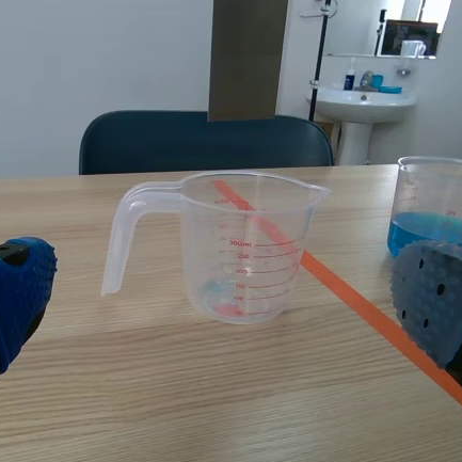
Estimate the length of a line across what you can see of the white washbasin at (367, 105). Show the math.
Real span ≈ 45.9 cm
Edges: (317, 104), (410, 107)
Span in the image = √((410 − 317)² + (107 − 104)²) = 93 px
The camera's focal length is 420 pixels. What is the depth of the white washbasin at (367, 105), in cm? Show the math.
Distance = focal length × real span ÷ span in the image = 420 × 45.9 ÷ 93 = 207.3 cm
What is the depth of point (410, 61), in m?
2.15
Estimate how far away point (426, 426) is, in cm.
21.3
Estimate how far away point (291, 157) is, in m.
0.75
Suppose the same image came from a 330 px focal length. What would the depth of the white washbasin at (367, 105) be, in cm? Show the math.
Distance = focal length × real span ÷ span in the image = 330 × 45.9 ÷ 93 = 162.9 cm
